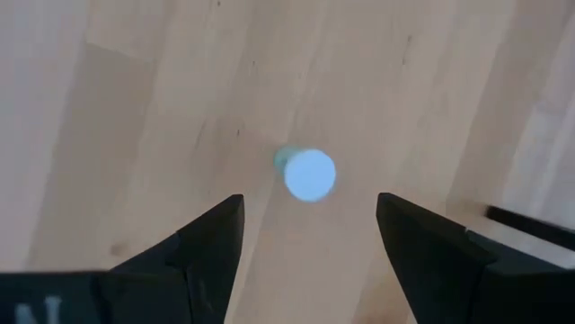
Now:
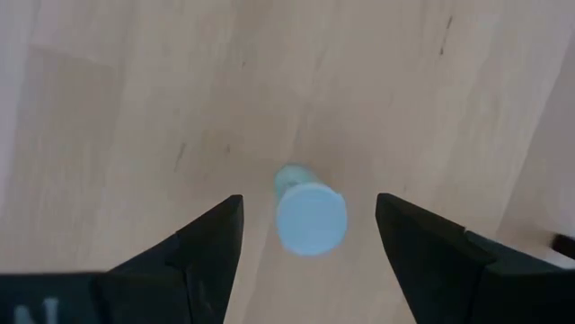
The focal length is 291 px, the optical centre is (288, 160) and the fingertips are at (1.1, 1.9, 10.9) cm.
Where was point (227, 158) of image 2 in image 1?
[237, 141]
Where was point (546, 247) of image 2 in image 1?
[483, 217]
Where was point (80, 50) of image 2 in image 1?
[123, 48]
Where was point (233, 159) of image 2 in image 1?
[241, 142]
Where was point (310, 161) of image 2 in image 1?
[303, 144]
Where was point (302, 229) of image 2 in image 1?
[305, 181]
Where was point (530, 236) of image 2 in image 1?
[469, 208]
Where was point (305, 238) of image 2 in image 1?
[307, 186]
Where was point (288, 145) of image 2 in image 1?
[286, 130]
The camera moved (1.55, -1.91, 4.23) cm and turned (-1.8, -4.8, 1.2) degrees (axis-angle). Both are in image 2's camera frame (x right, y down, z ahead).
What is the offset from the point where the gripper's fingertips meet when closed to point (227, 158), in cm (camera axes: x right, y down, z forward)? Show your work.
In image 1: (237, 141)
Lens distortion: small
With the camera's turn undone = (237, 141) rotated by (1.8, 4.8, -1.2) degrees = (261, 133)
Parallax in x = 261 - 227 = 34 px
Pixels from centre = 261 - 288 = -27 px
Depth = (focal length * move right - pixels from centre * move ahead) / parallax = (291 * 1.55 - (-27) * 4.23) / 34 = (451.05 - (-114.21)) / 34 = 565.26 / 34 = 16.6 cm
Right of the camera = (x - centre x) * depth / focal length = (227 - 288) * 16.6 / 291 = -3.5 cm
Down from the camera = (y - centre y) * depth / focal length = (158 - 160) * 16.6 / 291 = -0.1 cm
From the fingertips = (right, down, depth) - fingertips = (-3.5, -0.1, 16.6) - (1.1, 1.9, 10.9) = (-4.6, -2.0, 5.7) cm
Between the fingers? no
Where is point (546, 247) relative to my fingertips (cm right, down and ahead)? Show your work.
In image 1: (483, 217)
Lens distortion: small
With the camera's turn undone = (483, 217) rotated by (1.8, 4.8, -1.2) degrees = (520, 206)
Parallax in y = 206 - 247 = -41 px
Pixels from centre = 206 - 160 = 46 px
Depth = (focal length * move down - pixels from centre * move ahead) / parallax = (291 * (-1.91) - 46 * 4.23) / (-41) = (-555.81 - 194.58) / (-41) = -750.39 / (-41) = 18.3 cm
Right of the camera: about 16.5 cm
Down from the camera: about 5.6 cm
From the fingertips = (right, down, depth) - fingertips = (16.5, 5.6, 18.3) - (1.1, 1.9, 10.9) = (15.4, 3.7, 7.4) cm
Between the fingers? no
